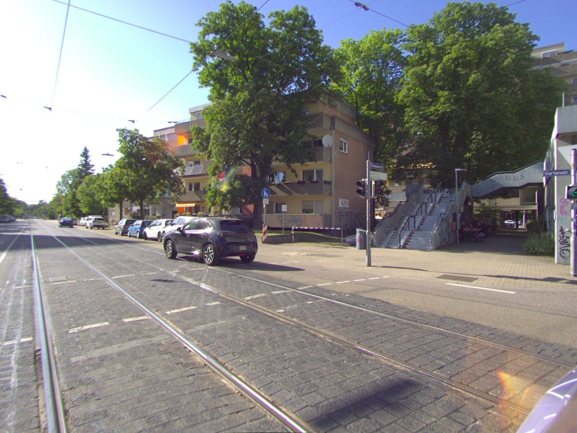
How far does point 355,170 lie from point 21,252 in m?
27.5

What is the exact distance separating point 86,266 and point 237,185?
17209mm

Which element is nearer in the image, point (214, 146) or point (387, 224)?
point (387, 224)

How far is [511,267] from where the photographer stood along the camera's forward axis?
12.1 m

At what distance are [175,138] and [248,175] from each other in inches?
1152

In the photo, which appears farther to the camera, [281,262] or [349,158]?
[349,158]

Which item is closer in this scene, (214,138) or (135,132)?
(214,138)

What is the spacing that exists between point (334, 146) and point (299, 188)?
15.1 feet

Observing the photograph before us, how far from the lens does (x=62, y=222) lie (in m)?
51.1

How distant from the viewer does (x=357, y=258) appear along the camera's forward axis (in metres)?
13.8

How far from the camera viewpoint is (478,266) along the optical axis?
40.4ft

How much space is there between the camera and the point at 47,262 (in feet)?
35.2

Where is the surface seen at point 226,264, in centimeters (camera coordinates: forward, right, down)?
(1095, -191, 142)

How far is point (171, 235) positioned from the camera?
43.5 ft

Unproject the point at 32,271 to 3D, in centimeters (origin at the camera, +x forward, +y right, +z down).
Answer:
(901, -666, 139)

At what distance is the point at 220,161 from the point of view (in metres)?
26.0

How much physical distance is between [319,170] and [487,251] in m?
22.6

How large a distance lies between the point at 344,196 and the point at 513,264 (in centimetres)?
2021

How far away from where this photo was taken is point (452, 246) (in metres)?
19.4

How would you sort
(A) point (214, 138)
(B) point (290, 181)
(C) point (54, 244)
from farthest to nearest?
(B) point (290, 181)
(A) point (214, 138)
(C) point (54, 244)

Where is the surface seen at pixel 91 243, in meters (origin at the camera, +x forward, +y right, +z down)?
(18.34, -10.37, 1.38)

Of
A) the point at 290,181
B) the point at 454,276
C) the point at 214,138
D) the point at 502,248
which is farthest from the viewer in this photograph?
the point at 290,181

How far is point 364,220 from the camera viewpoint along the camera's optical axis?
3649cm
